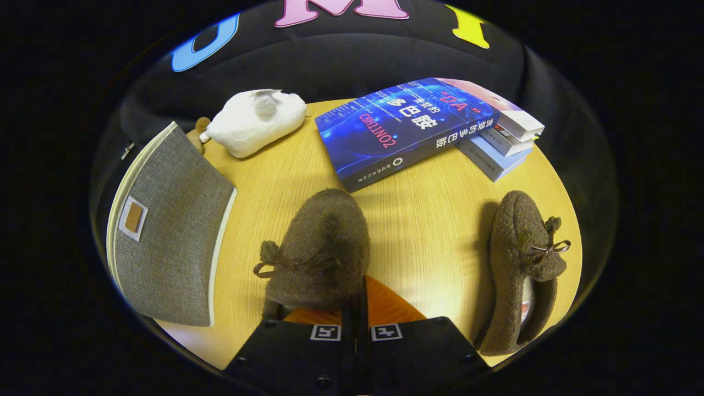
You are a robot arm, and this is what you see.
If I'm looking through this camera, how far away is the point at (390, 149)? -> around 0.202m
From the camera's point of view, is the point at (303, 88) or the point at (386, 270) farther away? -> the point at (303, 88)
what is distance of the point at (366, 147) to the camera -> around 0.214m
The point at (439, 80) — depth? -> around 0.250m
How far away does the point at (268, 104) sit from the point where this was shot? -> around 0.214m
